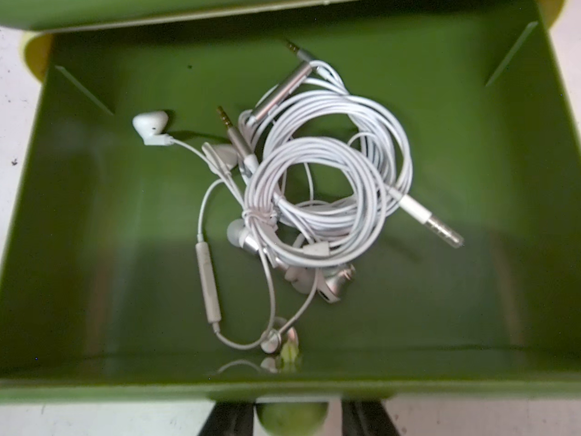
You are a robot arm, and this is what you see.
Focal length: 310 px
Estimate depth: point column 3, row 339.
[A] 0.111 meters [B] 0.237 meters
[A] 0.111 meters
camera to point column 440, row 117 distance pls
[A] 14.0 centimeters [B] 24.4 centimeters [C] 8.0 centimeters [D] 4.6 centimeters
[A] 14.0 centimeters
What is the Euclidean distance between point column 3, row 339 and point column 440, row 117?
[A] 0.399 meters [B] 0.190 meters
[B] 0.190 meters
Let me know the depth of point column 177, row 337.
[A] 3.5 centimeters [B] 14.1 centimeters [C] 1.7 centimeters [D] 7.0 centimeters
[B] 14.1 centimeters
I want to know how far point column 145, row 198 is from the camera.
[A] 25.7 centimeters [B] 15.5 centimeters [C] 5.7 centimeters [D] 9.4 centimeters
[B] 15.5 centimeters
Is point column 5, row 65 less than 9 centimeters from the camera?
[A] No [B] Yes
[A] No
